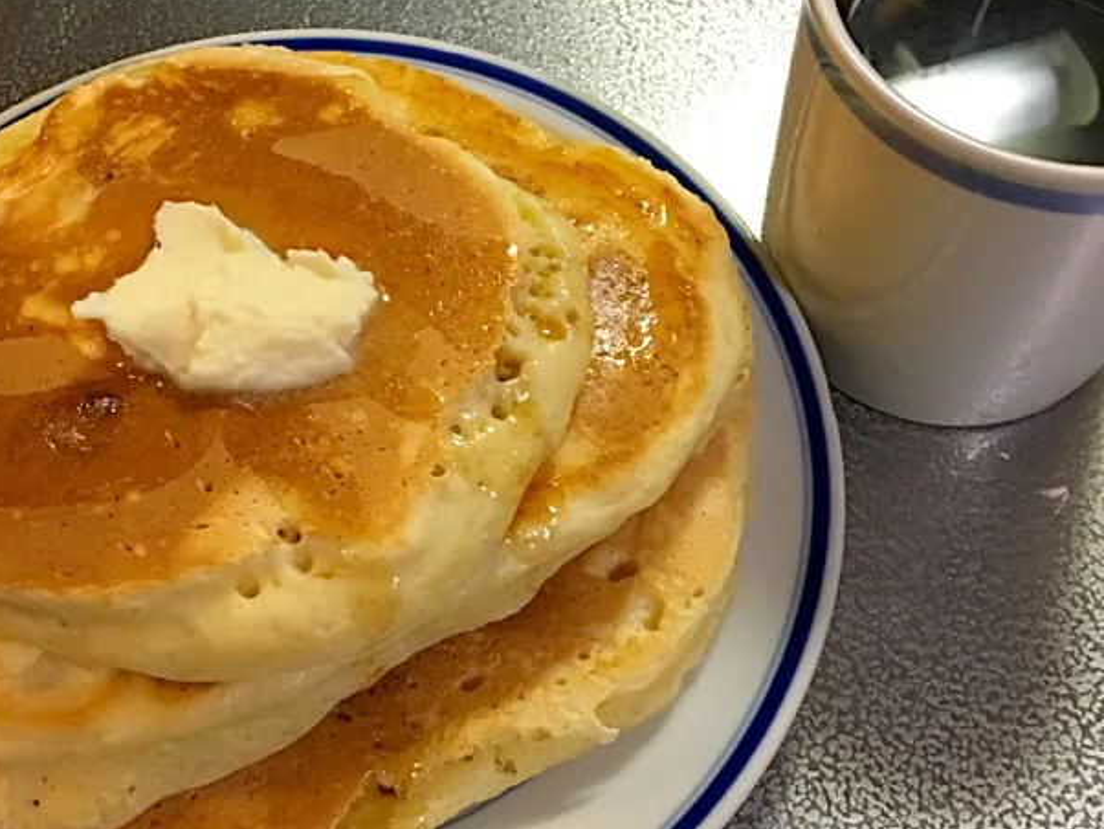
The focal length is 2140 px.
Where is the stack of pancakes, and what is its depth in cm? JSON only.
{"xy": [296, 525], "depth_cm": 35.5}
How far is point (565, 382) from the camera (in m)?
0.38
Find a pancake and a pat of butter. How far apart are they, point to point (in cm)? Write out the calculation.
Pancake: pixel (554, 518), depth ~ 37.1 cm
Pat of butter: pixel (233, 309), depth ~ 36.0 cm
Gap across the image ~ 6.5 cm
Depth gap = 37.1 - 36.0 = 1.1 cm
Distance = sqrt(gap across the image**2 + depth gap**2) = sqrt(6.5**2 + 1.1**2) = 6.6 cm
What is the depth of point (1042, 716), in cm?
43.4
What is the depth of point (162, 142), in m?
0.40
